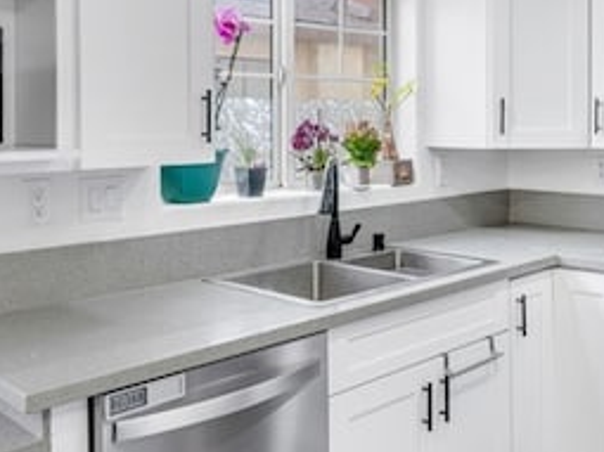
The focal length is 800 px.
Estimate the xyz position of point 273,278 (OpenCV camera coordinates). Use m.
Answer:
(-0.09, 0.17, 2.83)

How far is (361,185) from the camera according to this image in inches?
124

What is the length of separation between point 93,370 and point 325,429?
0.70m

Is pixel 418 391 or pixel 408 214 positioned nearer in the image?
pixel 418 391

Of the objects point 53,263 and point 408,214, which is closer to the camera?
point 53,263

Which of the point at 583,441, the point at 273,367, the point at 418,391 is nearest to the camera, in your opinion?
the point at 273,367

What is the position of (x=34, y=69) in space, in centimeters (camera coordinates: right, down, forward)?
(-69, -42, 218)

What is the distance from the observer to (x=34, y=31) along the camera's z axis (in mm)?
2169

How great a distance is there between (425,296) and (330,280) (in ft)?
1.79

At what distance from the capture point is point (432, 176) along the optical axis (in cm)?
351

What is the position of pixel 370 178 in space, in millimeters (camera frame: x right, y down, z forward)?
(286, -197, 3261)

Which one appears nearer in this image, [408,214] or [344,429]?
[344,429]

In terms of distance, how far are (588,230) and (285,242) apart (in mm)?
1456

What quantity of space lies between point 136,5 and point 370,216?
4.60ft

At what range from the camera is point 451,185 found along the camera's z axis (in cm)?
357

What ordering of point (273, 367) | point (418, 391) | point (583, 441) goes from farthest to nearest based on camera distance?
point (583, 441), point (418, 391), point (273, 367)

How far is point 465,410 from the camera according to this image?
8.76 ft

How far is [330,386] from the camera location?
2.24 m

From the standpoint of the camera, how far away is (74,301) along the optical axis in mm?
2431

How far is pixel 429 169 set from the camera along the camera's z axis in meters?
3.51

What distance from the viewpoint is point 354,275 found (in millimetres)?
2862

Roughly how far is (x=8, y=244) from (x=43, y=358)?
53cm

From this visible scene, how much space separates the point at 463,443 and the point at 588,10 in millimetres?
1764
